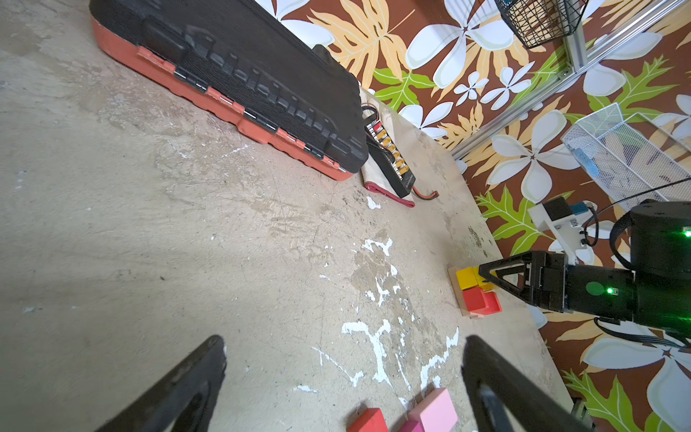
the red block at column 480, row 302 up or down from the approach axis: Down.
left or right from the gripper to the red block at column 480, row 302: Right.
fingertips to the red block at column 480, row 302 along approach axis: 21.2 centimeters.
